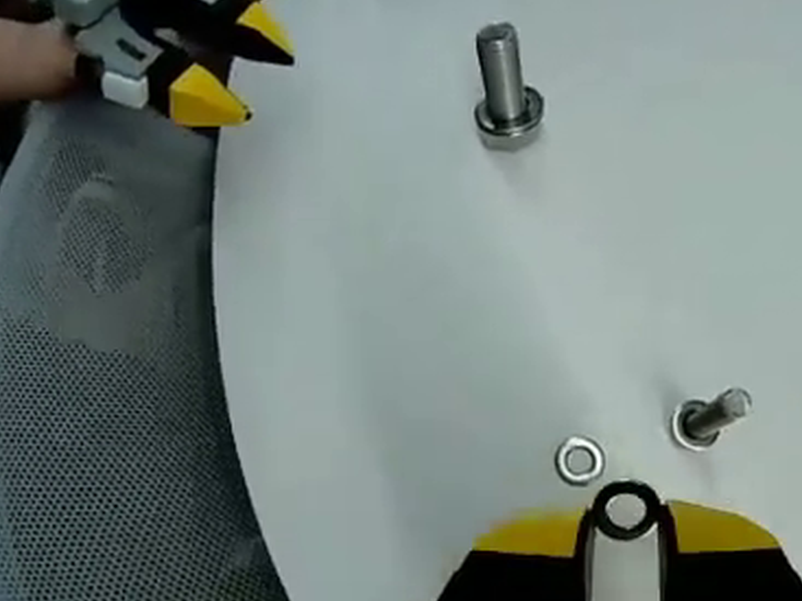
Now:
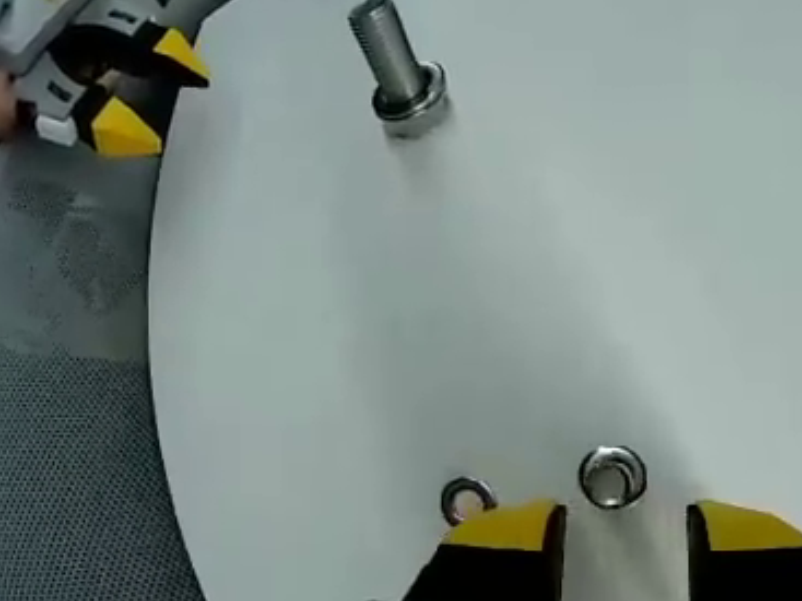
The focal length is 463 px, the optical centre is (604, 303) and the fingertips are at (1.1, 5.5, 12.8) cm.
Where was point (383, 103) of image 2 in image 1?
[487, 118]
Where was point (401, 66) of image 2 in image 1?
[510, 90]
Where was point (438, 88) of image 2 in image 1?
[537, 113]
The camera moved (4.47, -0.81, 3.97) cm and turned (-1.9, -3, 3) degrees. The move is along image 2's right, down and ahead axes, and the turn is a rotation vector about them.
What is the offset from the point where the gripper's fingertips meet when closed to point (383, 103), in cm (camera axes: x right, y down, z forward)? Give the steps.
Match in image 1: (487, 118)
Lens distortion: too large to triangulate
Estimated depth ≈ 17.9 cm
Right of the camera ≈ -10.1 cm
Down from the camera ≈ -9.1 cm
Offset = (right, down, depth) − fingertips = (-10.1, -9.1, 17.9) − (1.1, 5.5, 12.8) = (-11.2, -14.6, 5.1) cm
Between the fingers? no
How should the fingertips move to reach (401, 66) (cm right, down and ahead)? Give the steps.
Match in image 1: (510, 90)
Lens distortion: too large to triangulate
Estimated depth ≈ 16.1 cm
Right of the camera ≈ -8.5 cm
Down from the camera ≈ -9.9 cm
Offset = (right, down, depth) − fingertips = (-8.5, -9.9, 16.1) − (1.1, 5.5, 12.8) = (-9.6, -15.4, 3.3) cm
Between the fingers? no
